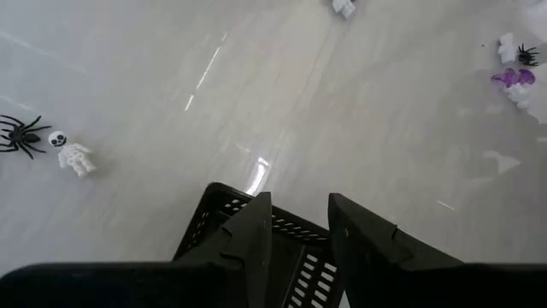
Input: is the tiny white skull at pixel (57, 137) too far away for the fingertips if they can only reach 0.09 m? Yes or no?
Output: Yes
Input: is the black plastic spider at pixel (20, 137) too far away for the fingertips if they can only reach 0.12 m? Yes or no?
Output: Yes
